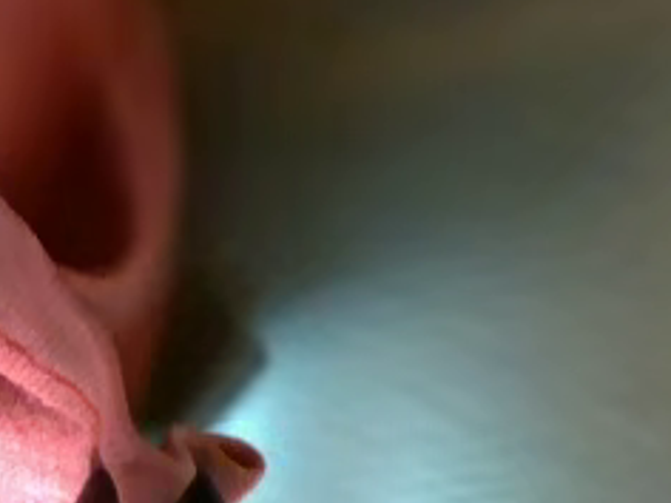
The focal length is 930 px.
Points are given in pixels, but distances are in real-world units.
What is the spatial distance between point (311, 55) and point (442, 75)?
0.039 feet

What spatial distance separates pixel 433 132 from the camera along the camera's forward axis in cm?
9.0

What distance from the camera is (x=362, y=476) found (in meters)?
0.119

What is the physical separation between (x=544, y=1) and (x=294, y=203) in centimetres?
2.9

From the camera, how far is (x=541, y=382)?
11.2cm

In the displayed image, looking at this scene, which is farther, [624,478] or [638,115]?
[624,478]

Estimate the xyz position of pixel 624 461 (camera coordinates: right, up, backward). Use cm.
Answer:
(3.4, -2.5, -12.2)

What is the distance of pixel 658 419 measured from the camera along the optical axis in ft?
0.387

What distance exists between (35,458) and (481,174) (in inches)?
2.47

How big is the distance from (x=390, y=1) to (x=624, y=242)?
0.037m

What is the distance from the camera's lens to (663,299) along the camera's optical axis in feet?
0.350

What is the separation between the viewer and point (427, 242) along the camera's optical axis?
0.321 ft

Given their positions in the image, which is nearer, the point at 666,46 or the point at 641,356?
the point at 666,46

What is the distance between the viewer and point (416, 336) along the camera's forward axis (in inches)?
4.16

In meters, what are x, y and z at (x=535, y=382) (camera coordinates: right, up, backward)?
(0.022, -0.015, -0.112)

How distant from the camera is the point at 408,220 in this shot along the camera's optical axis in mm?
96

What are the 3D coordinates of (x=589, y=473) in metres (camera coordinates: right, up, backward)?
(0.030, -0.027, -0.123)

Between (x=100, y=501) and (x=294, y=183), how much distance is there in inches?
1.38

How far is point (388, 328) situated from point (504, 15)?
3.6cm

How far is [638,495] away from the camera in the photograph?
0.126 m
